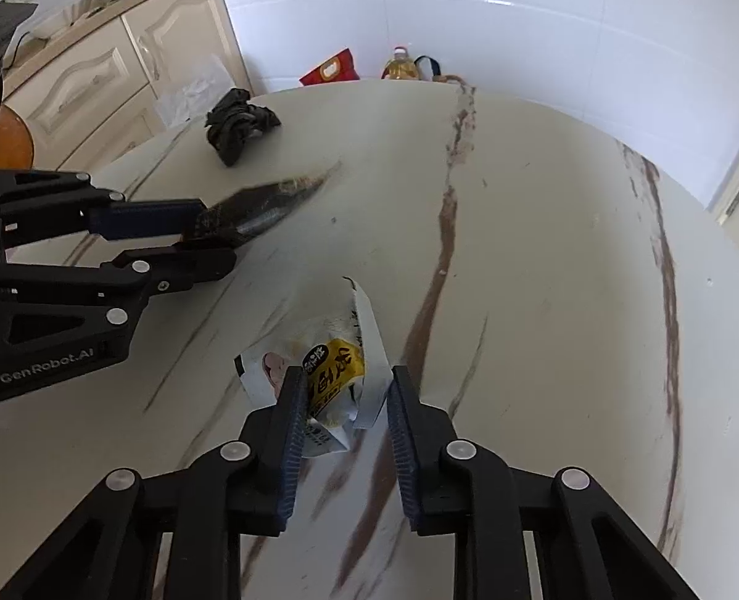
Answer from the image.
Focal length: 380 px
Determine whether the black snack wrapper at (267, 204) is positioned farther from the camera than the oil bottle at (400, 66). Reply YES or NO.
NO.
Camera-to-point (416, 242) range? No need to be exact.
0.16 metres.
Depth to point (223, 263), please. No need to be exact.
0.16 metres.
